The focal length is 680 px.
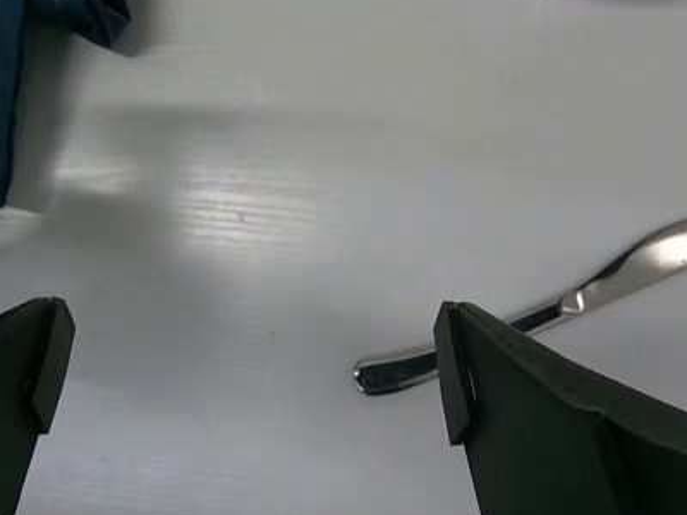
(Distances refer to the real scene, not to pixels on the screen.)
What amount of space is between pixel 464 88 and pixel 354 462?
198 millimetres

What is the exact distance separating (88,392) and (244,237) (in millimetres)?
121

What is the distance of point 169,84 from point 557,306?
230 millimetres

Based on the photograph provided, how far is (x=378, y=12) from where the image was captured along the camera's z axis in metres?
0.347

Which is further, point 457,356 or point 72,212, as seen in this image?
point 72,212

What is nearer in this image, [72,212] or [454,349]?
[454,349]

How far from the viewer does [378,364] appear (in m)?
0.347

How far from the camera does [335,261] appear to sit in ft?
1.147

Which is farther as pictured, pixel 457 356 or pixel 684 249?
pixel 684 249

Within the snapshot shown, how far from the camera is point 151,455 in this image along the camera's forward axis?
357 millimetres

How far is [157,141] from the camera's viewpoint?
1.162 ft

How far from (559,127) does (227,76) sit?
171 millimetres

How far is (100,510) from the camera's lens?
0.359 meters

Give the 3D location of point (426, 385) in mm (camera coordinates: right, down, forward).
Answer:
(41, 64, 348)

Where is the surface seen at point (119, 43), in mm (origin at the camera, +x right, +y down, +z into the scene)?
(-123, -117, 355)

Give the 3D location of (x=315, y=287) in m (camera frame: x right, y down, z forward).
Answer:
(-0.015, 0.015, 0.350)

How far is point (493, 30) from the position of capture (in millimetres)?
344

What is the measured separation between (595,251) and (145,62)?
0.827 ft

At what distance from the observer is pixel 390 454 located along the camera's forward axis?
0.349m

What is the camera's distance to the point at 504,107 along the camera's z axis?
0.344 meters

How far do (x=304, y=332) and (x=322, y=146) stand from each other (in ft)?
0.317
